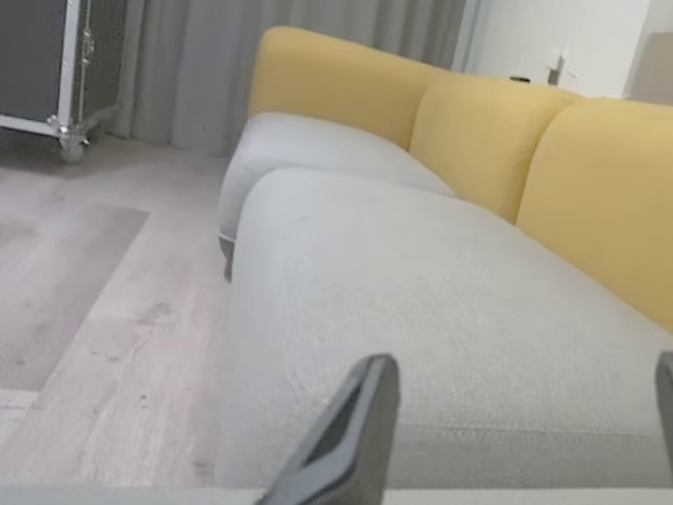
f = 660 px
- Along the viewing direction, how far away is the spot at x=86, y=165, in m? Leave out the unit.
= 2.70
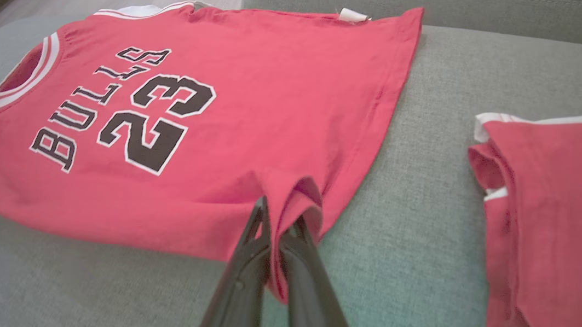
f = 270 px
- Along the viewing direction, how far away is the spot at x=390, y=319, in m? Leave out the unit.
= 0.13
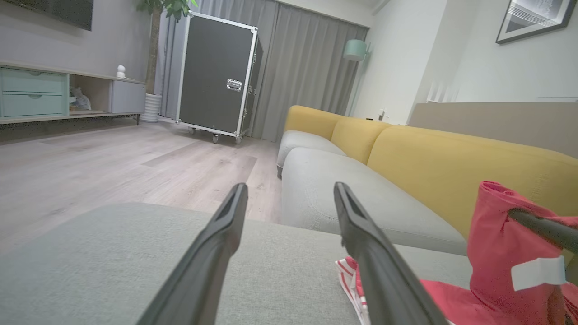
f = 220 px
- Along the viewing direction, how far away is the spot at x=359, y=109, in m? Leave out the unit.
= 3.03
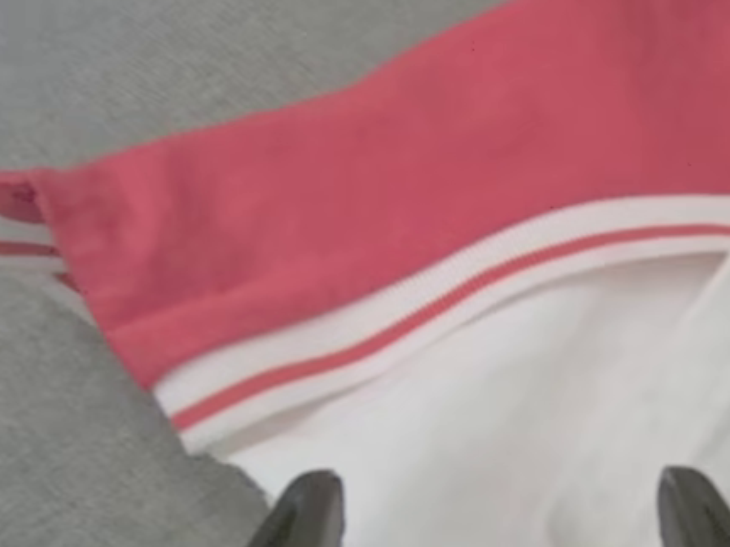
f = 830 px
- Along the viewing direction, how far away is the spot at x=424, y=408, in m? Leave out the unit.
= 0.14
